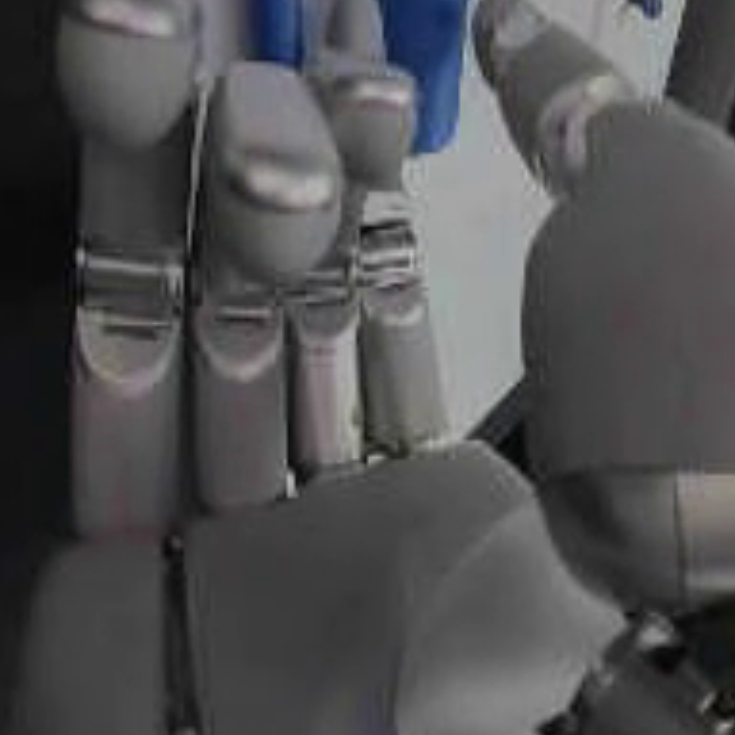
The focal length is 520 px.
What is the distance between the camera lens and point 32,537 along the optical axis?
0.185 m

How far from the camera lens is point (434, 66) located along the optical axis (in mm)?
133

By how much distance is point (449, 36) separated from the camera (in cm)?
12.9

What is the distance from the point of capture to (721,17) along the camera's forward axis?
0.391m

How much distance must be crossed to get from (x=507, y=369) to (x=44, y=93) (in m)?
0.334

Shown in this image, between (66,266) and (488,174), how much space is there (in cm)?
18.2

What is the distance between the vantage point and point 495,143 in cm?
22.4

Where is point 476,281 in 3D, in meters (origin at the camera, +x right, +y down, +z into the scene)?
(0.060, -0.037, 0.279)

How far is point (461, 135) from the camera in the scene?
0.666 ft

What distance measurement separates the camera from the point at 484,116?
0.684ft

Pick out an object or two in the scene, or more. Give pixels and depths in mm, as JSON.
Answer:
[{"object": "cylinder", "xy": [419, 17], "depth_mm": 124}]

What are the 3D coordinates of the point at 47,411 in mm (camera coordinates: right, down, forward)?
(-105, 18, 160)

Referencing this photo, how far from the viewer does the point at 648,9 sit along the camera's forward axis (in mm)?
216
